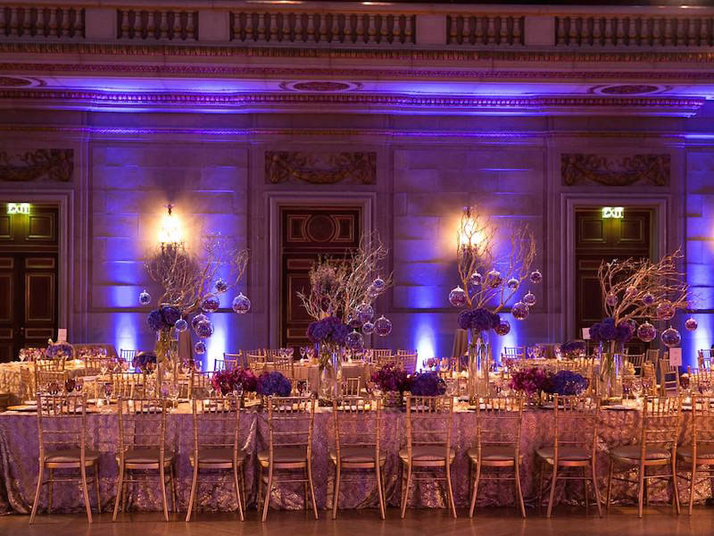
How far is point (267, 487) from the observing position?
247 inches

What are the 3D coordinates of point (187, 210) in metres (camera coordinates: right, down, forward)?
(-2.32, -0.79, 12.59)

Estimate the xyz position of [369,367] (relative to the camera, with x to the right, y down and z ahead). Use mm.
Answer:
(139, 1065, 9742)

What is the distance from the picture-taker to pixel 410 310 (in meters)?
12.7

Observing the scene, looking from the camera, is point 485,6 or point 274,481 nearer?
point 274,481

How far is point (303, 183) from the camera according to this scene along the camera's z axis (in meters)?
12.6

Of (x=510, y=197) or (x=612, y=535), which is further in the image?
(x=510, y=197)

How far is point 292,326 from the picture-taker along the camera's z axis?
12849mm

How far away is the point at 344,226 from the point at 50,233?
13.4 feet

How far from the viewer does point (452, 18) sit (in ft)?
38.3

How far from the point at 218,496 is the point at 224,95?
7.25 m

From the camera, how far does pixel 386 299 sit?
41.5ft

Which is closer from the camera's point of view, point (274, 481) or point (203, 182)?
point (274, 481)

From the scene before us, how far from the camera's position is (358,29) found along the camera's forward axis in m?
11.6

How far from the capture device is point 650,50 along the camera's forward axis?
11497 millimetres

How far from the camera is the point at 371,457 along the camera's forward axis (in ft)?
20.4

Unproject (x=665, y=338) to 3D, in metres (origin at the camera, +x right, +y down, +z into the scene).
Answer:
(2.46, 0.56, 7.20)

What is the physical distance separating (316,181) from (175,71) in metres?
2.40

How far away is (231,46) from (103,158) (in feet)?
8.38

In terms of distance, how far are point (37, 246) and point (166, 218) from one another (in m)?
1.90

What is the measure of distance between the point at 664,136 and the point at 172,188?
689cm
